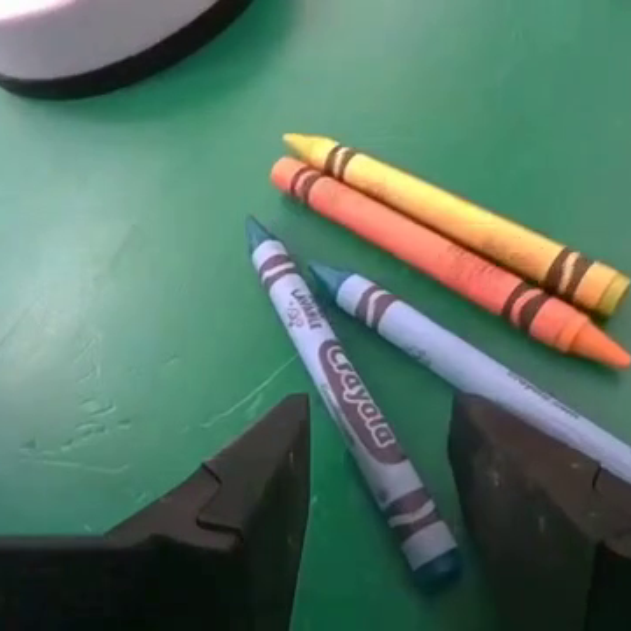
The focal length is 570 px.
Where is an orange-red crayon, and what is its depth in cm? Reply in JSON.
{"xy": [477, 279], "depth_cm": 11.3}
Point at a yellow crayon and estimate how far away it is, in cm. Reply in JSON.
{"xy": [575, 277], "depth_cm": 10.7}
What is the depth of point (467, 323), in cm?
11.5
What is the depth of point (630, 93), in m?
0.129
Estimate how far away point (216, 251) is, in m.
0.138
